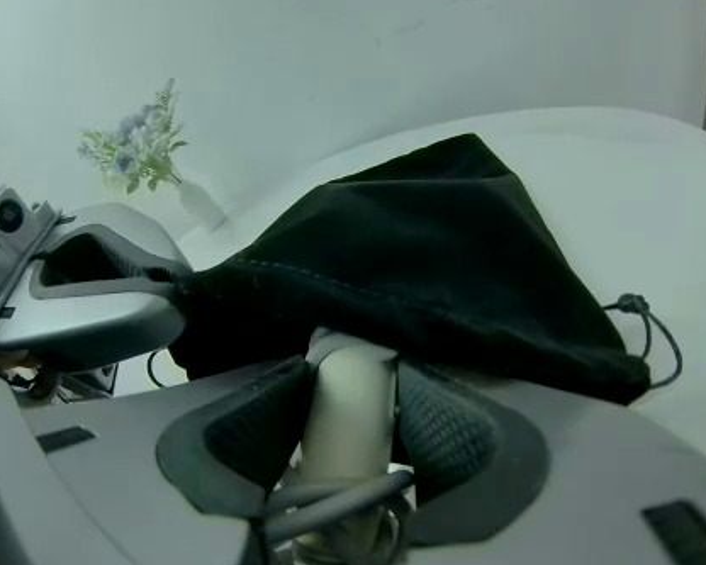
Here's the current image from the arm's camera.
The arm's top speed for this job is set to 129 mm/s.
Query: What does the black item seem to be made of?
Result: It seems to be made of soft, velvety fabric.
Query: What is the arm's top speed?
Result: The arm's top speed is 129 mm/s.
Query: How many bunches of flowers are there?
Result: There is one bunch of flowers.
Query: I'd like the distance from the camera to the spot at (321, 50). Measure in metres.
Result: Looks like 0.331 m.
Query: Estimate depth: the spot at (235, 0). Measure in metres.
Result: It's 0.254 m away.
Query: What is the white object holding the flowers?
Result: It is a vase.
Query: If I'm looking through this camera, how far away is the spot seen at (350, 379) in metres?
Result: The camera is 0.106 m from the spot seen at (350, 379).
